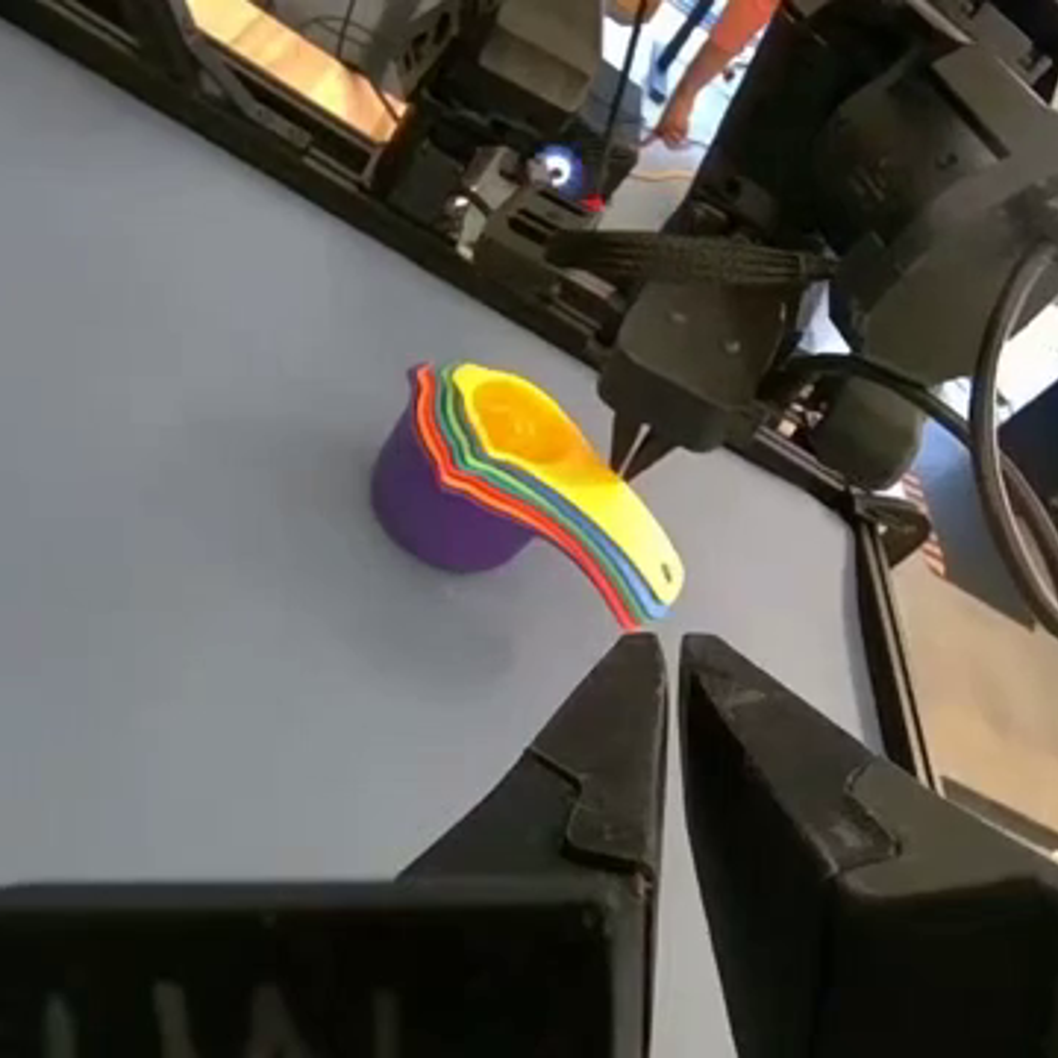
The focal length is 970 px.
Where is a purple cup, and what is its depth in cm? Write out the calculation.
Pixel: (439, 524)
Edge pixels: (383, 447), (491, 568)
Span in the image = √((491 − 383)² + (568 − 447)²) = 162 px
Physical span ≈ 7.1 cm
Distance = focal length × physical span ÷ span in the image = 970 × 7.1 ÷ 162 = 42.5 cm
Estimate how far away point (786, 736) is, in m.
0.080
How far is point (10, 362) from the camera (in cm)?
36.5
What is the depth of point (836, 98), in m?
0.292
